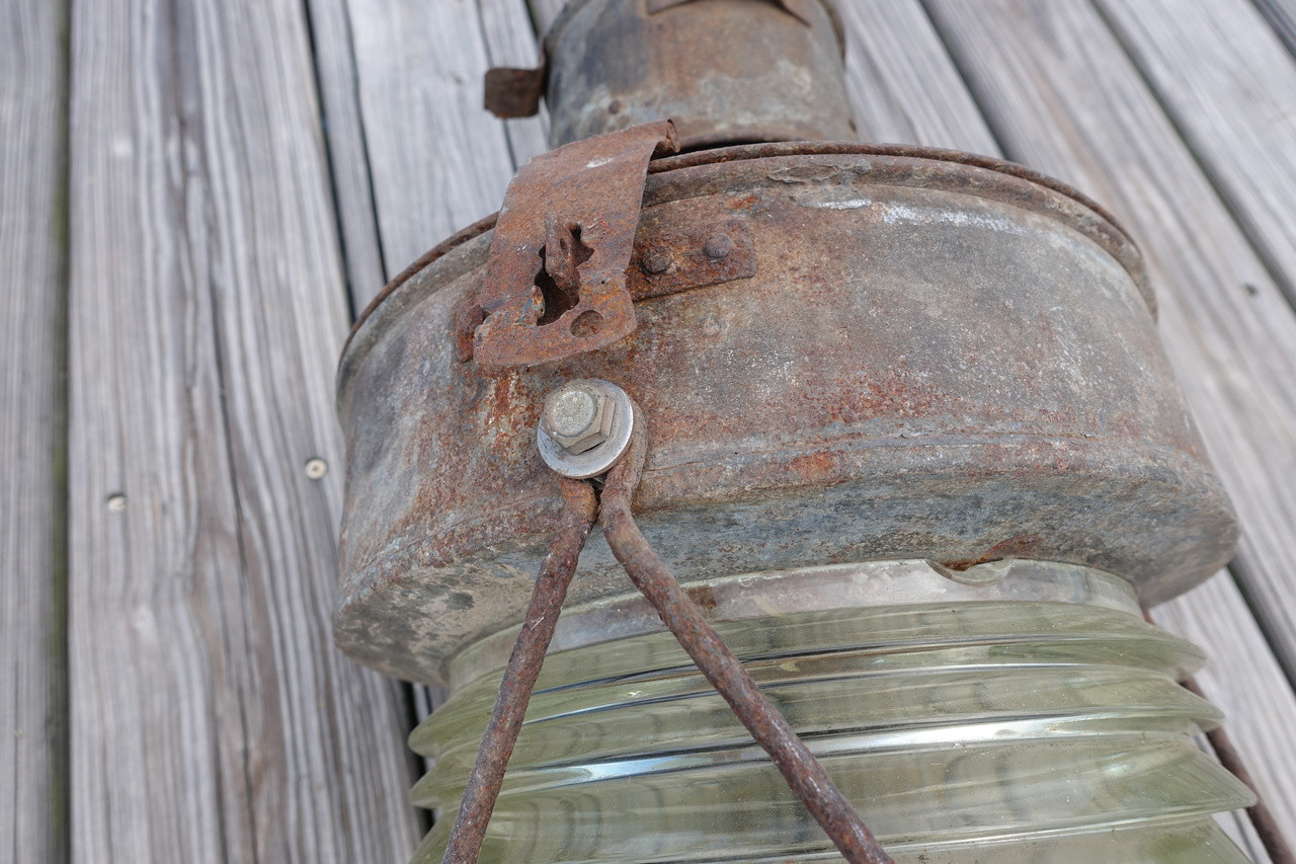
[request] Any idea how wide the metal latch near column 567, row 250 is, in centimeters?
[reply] 3.0 centimeters
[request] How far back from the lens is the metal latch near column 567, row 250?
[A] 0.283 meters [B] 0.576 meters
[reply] [A]
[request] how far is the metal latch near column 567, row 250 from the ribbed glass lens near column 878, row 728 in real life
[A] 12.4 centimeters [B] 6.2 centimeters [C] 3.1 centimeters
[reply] [A]
